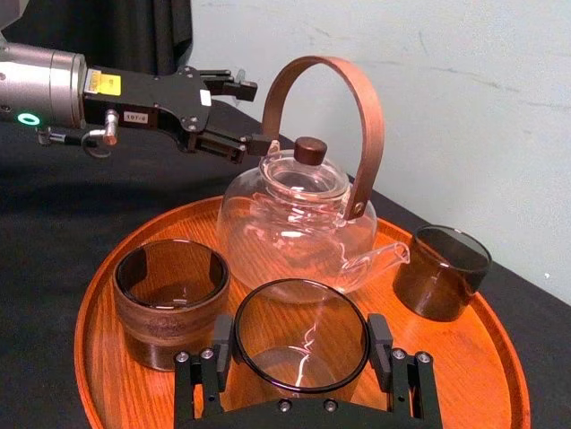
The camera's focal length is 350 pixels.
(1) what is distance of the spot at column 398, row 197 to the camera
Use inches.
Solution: 20.7
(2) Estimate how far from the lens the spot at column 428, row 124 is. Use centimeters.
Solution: 46.6
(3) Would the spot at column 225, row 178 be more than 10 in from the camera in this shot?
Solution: yes
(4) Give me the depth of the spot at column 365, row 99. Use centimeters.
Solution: 23.6
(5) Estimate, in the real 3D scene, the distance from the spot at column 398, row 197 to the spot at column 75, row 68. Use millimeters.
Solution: 427
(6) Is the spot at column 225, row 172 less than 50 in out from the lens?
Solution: yes
